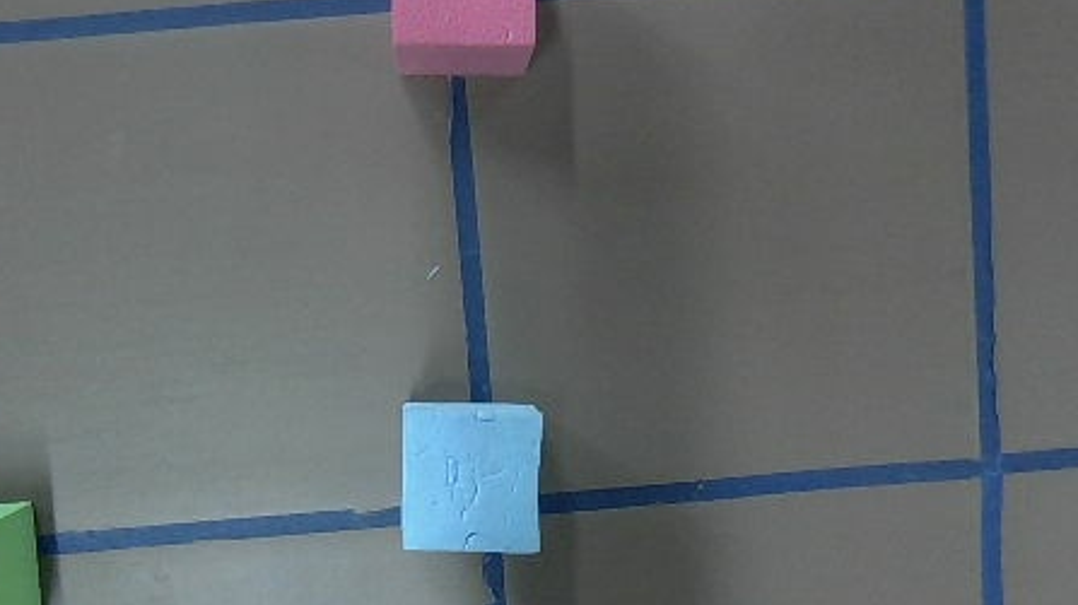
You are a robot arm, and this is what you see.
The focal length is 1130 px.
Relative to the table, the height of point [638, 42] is 0.0 centimeters.
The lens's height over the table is 52.6 centimeters.
